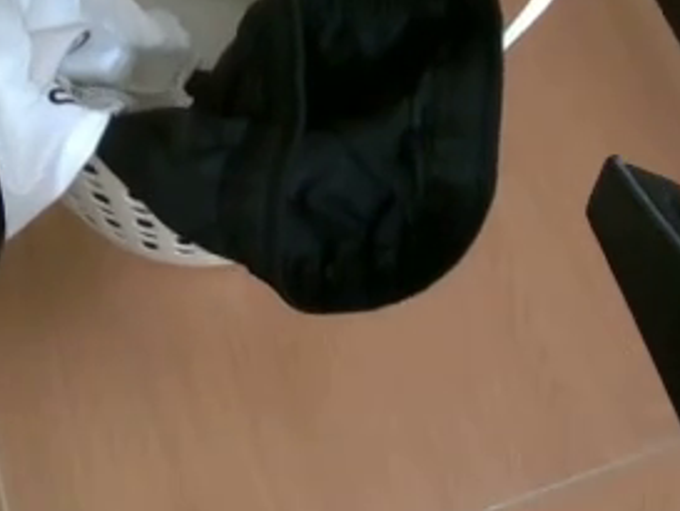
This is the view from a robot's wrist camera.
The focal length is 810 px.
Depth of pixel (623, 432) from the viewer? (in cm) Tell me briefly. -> Looks like 82.8 centimetres.
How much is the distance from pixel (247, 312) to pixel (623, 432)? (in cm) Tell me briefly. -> approx 38.3 centimetres
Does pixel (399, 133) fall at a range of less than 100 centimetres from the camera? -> yes
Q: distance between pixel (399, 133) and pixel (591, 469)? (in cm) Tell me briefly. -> Around 47.9 centimetres.
